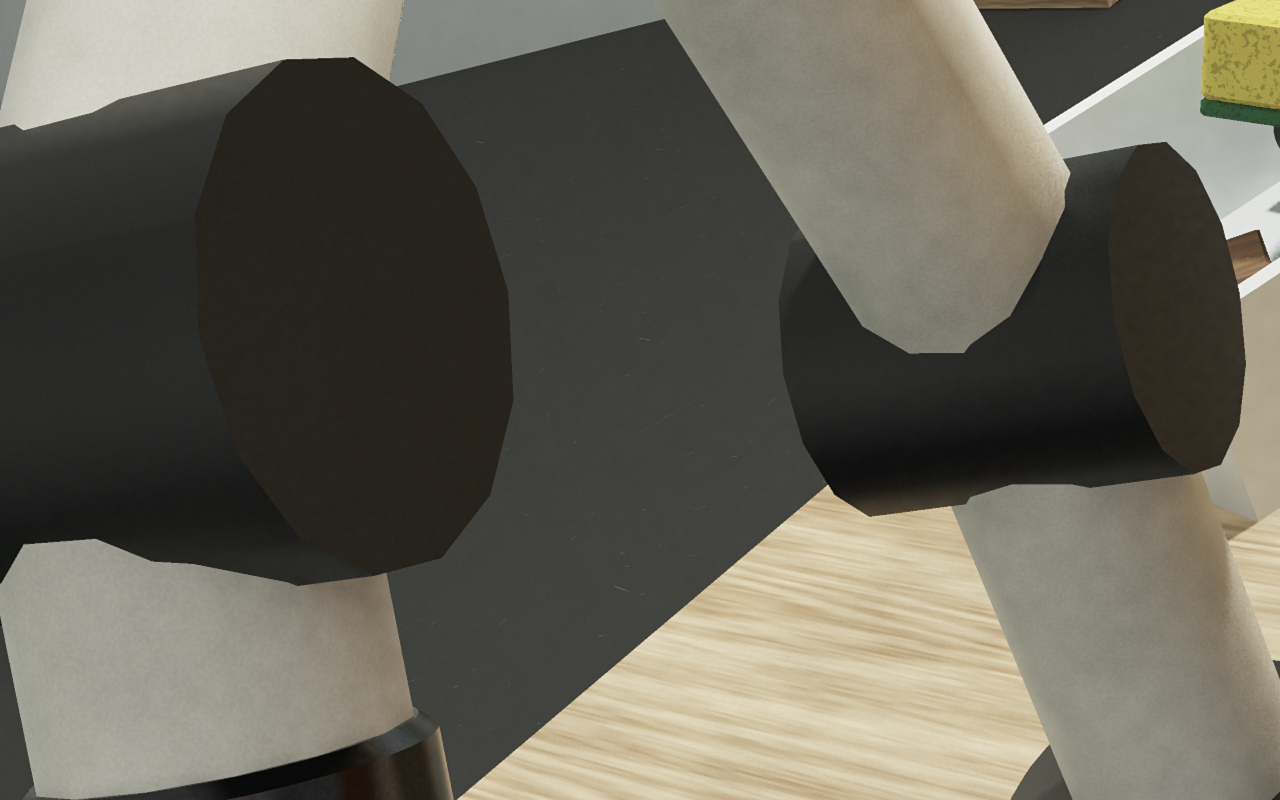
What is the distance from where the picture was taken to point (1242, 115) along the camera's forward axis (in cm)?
116.3

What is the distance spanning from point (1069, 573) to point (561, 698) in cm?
191.4

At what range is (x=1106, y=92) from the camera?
49.93 inches

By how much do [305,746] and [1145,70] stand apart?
0.796 metres

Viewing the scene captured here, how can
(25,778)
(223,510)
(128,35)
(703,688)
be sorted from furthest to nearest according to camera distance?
(25,778)
(703,688)
(128,35)
(223,510)

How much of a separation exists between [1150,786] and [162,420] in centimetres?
44.5

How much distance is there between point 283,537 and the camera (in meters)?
0.518

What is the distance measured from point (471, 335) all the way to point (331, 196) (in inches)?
1.66

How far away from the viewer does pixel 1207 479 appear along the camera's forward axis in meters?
1.111

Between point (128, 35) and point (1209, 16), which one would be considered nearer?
point (128, 35)

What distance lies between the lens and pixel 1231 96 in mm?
1164

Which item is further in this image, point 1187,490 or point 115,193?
point 1187,490

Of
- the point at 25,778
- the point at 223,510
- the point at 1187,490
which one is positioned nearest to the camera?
the point at 223,510

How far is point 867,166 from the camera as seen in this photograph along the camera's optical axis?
786mm

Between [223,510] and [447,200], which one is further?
[447,200]

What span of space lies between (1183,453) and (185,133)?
1.244 ft

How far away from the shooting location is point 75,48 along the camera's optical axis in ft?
1.828

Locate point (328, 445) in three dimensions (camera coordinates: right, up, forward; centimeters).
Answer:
(-5.0, -0.7, 52.6)

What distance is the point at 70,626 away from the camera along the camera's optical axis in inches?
21.19

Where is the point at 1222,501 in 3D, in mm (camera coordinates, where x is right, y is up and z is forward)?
(197, -34, 1111)

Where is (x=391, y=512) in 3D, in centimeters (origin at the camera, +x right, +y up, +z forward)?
(-4.1, -1.8, 53.8)

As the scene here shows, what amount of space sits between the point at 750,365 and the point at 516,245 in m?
0.605

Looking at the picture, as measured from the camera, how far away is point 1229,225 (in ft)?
4.246
